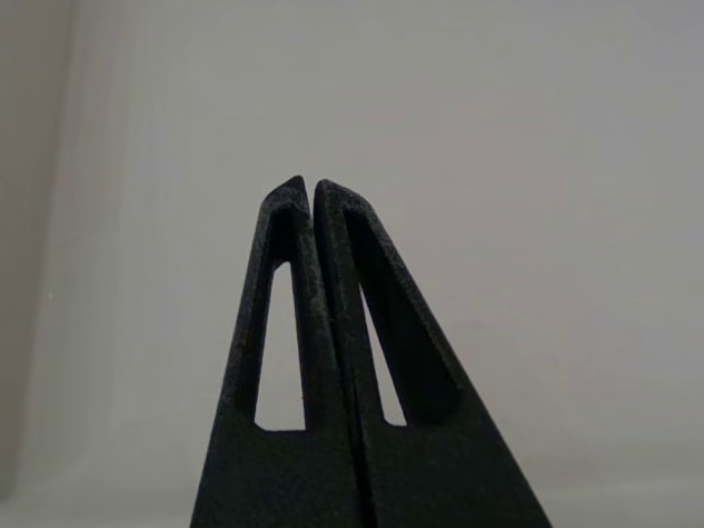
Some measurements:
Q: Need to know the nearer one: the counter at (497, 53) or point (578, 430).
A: Point (578, 430)
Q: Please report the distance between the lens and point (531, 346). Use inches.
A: 12.6 inches
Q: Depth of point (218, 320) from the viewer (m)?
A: 0.316 meters
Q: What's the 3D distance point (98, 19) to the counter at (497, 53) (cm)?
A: 24.7 centimeters
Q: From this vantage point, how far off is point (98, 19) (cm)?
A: 43.4 centimeters
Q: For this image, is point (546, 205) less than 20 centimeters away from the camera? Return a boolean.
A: False
